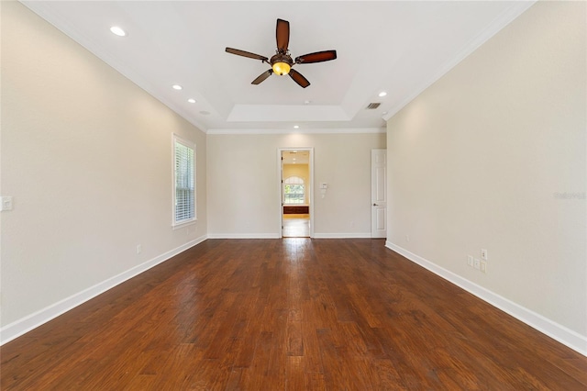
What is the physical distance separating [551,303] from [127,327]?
356 centimetres

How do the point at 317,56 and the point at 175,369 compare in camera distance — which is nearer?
the point at 175,369

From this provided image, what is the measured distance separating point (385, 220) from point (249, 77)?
15.1 feet

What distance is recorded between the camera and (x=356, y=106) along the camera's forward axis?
4438 millimetres

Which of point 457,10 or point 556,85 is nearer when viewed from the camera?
point 556,85

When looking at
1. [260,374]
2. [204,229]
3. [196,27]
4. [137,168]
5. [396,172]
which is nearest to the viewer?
[260,374]

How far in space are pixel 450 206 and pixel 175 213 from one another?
4.58m

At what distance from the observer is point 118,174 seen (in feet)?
9.56

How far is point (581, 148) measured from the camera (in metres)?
1.63

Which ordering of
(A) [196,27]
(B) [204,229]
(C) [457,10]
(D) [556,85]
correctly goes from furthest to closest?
(B) [204,229] → (A) [196,27] → (C) [457,10] → (D) [556,85]

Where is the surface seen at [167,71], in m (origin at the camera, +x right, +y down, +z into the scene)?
(-1.72, -1.69, 3.05)

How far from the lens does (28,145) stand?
1.93 m

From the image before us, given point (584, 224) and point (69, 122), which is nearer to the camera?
point (584, 224)

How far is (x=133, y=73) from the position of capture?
10.1 ft

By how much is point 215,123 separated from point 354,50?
356cm

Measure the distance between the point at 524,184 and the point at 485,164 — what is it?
1.49 ft

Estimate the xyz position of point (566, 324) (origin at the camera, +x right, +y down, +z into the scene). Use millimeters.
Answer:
(2090, 987, 1713)

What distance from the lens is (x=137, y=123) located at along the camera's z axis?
10.7 ft

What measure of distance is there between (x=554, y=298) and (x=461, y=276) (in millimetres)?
955

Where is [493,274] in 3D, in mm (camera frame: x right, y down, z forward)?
(2072, 820, 2312)

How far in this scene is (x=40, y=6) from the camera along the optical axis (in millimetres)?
1960

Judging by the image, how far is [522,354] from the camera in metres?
1.59

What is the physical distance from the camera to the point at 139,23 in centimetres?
223
